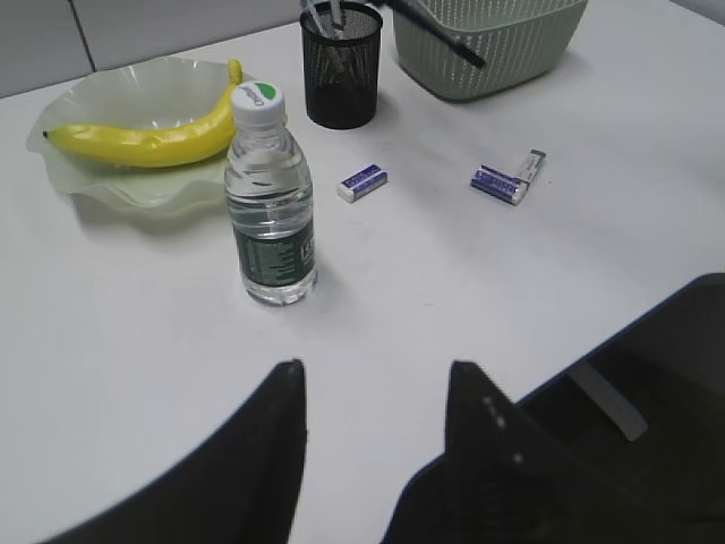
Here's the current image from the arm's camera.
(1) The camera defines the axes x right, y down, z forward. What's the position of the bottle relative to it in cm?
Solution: (-6.0, -4.2, 35.3)
